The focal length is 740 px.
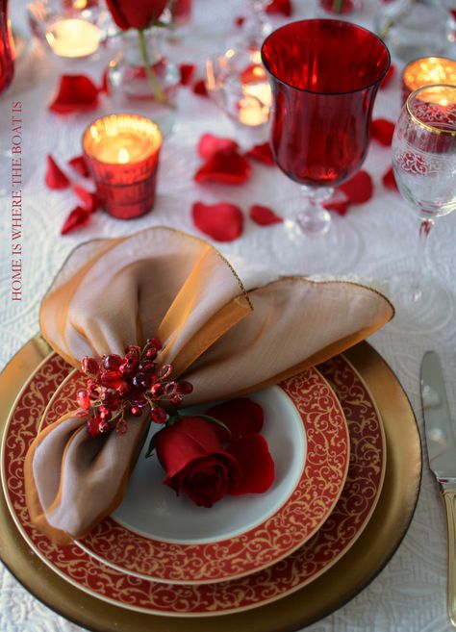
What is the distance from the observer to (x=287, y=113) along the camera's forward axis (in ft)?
2.40

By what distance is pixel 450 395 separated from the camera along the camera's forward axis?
689 millimetres

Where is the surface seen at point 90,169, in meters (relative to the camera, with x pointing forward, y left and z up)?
(0.83, 0.15, 0.16)

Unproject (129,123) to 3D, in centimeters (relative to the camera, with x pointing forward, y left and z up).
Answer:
(87, 12, 23)

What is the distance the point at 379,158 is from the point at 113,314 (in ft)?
1.52

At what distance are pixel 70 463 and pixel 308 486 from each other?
7.0 inches

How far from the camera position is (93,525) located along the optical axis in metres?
0.52

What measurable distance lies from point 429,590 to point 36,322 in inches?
17.6

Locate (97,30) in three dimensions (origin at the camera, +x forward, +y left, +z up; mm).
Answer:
(1062, 188, 411)

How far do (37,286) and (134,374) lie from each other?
27 centimetres

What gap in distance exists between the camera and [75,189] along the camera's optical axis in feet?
2.92

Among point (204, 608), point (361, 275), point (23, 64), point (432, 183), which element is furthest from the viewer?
point (23, 64)

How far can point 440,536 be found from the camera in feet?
1.94

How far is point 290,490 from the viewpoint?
0.55m

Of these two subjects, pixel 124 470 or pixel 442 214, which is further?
pixel 442 214

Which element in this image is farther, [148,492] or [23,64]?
[23,64]

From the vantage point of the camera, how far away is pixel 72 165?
0.92 m

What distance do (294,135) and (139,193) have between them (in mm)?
201

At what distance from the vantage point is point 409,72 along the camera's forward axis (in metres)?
0.84

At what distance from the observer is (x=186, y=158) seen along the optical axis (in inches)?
37.0

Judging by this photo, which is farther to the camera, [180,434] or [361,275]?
[361,275]

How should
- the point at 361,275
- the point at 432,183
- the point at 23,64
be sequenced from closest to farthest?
the point at 432,183 → the point at 361,275 → the point at 23,64

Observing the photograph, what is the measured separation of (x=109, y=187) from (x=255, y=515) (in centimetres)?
43
